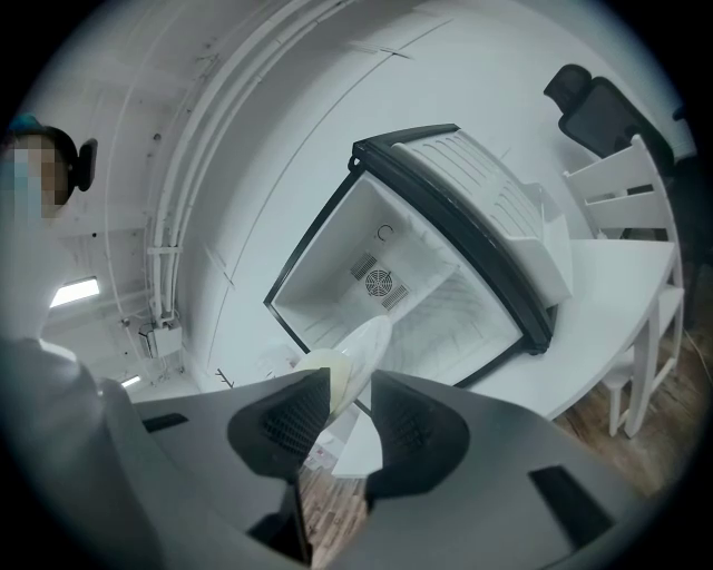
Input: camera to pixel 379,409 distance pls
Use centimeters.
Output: The distance from the camera to pixel 379,409 is 9.9 centimeters.
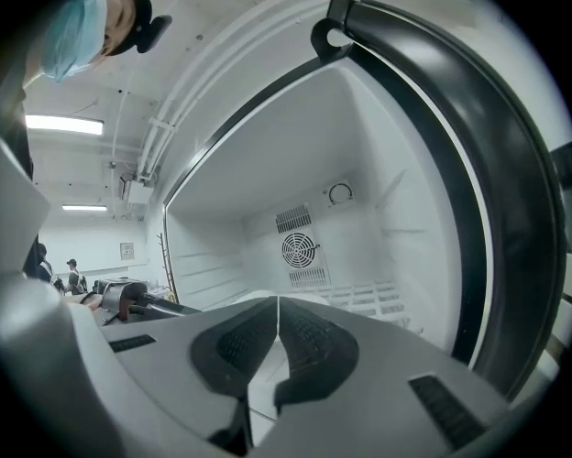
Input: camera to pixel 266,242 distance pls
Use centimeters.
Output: The distance from the camera to pixel 266,242 is 36.2 centimeters.
